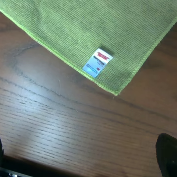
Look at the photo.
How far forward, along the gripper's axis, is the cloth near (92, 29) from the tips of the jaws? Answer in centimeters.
13.9
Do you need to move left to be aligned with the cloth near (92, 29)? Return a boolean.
false
